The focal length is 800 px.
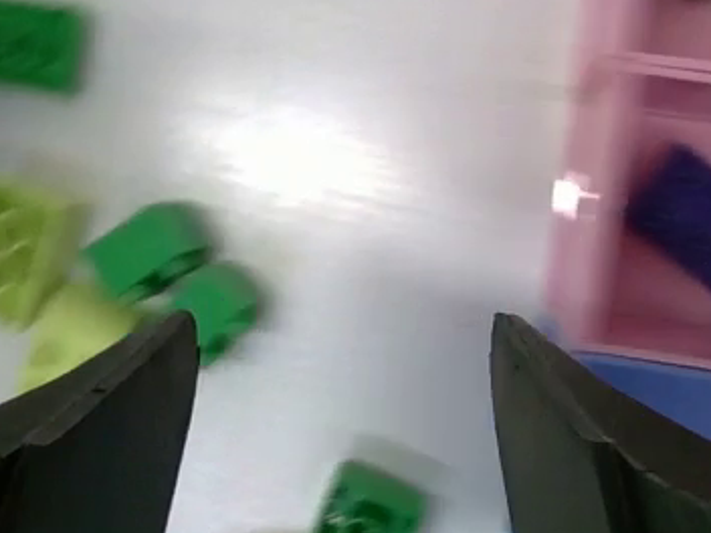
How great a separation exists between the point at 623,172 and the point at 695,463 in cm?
19.7

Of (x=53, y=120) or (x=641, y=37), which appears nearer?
(x=641, y=37)

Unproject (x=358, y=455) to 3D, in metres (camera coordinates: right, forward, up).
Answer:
(0.001, 0.286, -0.067)

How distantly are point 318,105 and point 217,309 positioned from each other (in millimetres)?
80

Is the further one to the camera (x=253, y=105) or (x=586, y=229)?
(x=253, y=105)

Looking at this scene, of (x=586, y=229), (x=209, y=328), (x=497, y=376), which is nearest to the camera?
(x=497, y=376)

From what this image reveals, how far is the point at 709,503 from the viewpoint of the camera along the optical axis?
0.061 metres

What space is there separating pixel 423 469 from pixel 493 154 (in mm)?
113

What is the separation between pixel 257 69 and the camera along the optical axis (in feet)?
0.915

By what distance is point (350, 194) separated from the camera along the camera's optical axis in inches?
10.96

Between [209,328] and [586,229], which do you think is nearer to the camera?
[586,229]

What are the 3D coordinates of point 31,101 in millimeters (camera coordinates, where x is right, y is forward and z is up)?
(-119, 291, 61)

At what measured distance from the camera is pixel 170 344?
0.131 m

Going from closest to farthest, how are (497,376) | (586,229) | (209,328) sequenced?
(497,376) → (586,229) → (209,328)

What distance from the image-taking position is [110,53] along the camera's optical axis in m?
0.285

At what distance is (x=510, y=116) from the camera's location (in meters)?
0.269

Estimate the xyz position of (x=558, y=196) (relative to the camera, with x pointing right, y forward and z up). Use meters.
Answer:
(0.069, 0.269, 0.024)

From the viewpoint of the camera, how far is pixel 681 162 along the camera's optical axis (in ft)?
0.819

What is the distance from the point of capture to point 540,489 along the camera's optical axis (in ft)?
0.335

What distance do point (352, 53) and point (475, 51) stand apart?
43mm

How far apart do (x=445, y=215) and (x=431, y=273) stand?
2.1cm

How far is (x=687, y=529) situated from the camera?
55 millimetres

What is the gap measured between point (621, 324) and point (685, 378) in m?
0.029
